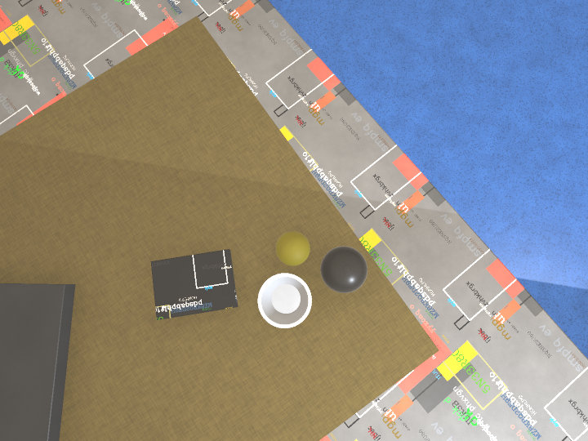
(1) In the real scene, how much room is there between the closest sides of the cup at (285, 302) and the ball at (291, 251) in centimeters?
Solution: 1.5
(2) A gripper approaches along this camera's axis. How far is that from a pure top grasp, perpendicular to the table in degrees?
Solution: 9
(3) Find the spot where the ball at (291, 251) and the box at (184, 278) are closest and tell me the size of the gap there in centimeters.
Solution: 5.9
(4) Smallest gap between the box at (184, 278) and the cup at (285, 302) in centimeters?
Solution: 3.7
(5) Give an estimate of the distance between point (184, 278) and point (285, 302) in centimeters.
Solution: 12.9
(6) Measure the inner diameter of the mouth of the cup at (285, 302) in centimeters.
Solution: 5.2
